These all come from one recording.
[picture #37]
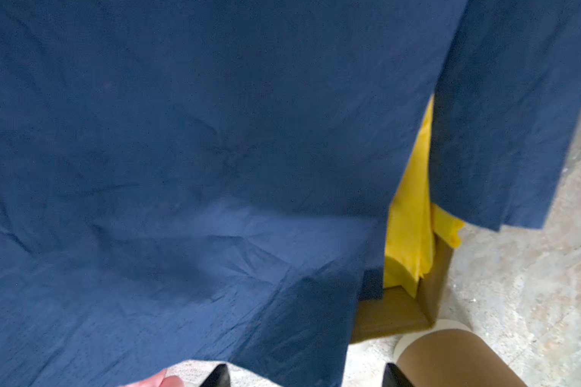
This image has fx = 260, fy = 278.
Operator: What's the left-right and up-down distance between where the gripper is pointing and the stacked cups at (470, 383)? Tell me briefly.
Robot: Correction is 3.4 inches to the right and 1.4 inches down.
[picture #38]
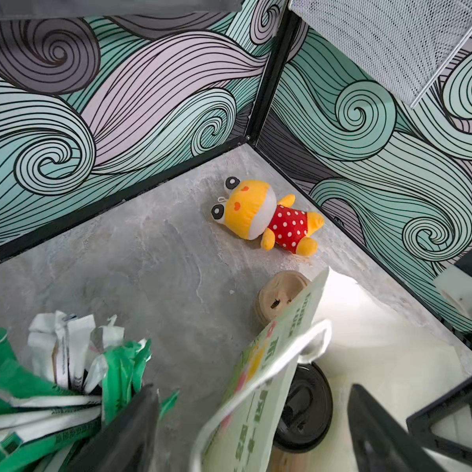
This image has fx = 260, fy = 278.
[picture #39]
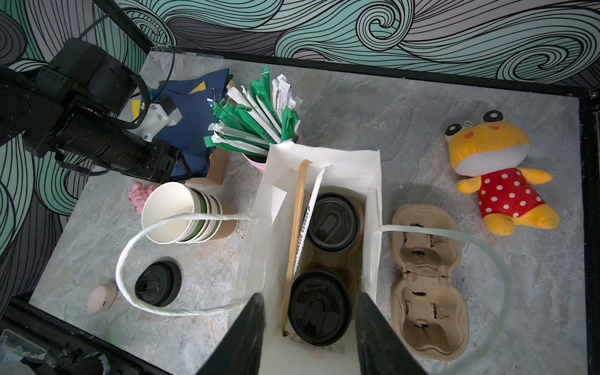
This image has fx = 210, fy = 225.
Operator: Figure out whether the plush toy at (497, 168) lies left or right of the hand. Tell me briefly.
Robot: Right, I think.
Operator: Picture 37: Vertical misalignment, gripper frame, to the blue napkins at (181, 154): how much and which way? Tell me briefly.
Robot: Nudge it 2.7 inches up.
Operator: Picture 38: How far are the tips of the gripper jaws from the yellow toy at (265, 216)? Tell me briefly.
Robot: My estimate: 16.3 inches.
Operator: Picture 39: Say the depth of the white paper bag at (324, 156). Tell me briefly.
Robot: 8.5 inches from the camera.
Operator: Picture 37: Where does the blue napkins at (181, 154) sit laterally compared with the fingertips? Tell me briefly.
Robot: 1.6 inches to the left, approximately.
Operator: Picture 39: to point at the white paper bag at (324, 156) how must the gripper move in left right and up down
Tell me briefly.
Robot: About 0.7 inches to the right and 0.6 inches up.
